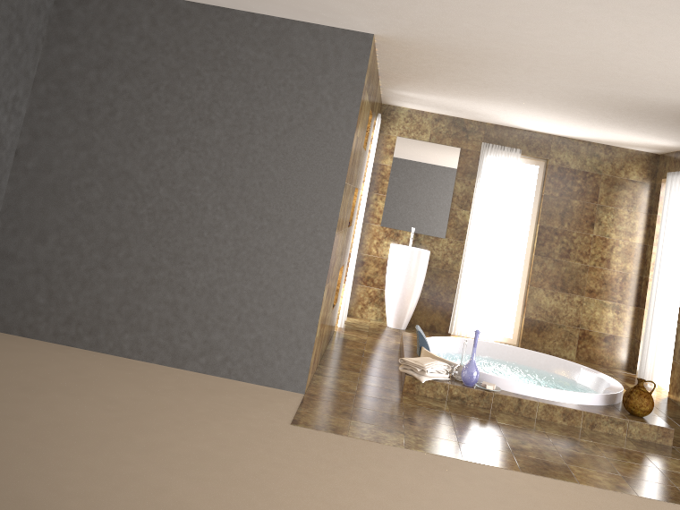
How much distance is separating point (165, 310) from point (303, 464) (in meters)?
1.81

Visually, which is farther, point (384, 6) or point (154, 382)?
point (154, 382)

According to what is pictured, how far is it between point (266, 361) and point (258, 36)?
2235 millimetres

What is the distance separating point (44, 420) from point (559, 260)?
6423 mm

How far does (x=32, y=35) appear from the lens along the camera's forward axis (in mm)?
5298

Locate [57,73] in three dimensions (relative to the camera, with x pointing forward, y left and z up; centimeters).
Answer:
(548, 202, 129)

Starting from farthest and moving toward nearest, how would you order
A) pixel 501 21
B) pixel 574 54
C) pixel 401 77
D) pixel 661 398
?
pixel 661 398 > pixel 401 77 > pixel 574 54 > pixel 501 21

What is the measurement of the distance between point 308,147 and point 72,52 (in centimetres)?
184

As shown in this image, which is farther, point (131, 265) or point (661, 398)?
point (661, 398)

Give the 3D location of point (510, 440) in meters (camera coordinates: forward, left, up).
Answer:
(5.31, -1.11, -1.17)

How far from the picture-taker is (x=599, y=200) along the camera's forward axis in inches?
355

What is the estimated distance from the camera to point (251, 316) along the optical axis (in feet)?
18.0

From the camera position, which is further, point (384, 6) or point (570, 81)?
point (570, 81)

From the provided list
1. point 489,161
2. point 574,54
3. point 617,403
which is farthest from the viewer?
point 489,161

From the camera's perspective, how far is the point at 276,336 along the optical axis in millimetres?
5489

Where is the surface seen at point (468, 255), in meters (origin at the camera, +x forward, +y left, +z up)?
(9.15, -1.50, 0.00)

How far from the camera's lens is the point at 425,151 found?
911 centimetres

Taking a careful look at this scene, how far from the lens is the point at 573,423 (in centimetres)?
601

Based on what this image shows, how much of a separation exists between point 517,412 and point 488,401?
0.75 ft

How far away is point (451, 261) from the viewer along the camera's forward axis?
9181 mm

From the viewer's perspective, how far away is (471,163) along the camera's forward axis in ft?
29.8

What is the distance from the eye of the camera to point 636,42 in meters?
4.19

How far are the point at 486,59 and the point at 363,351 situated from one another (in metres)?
3.06
